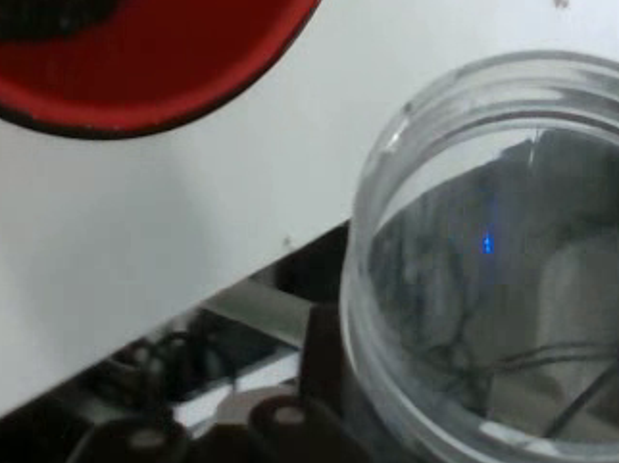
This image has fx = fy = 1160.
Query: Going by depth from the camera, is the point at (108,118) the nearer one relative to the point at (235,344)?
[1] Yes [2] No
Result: [1] Yes
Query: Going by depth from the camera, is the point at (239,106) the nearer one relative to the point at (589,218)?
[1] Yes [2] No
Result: [2] No
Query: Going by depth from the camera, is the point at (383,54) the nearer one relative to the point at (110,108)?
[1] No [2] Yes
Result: [1] No
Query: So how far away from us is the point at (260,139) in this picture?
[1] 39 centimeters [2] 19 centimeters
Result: [1] 39 centimeters
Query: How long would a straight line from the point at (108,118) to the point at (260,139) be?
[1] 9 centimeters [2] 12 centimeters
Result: [2] 12 centimeters
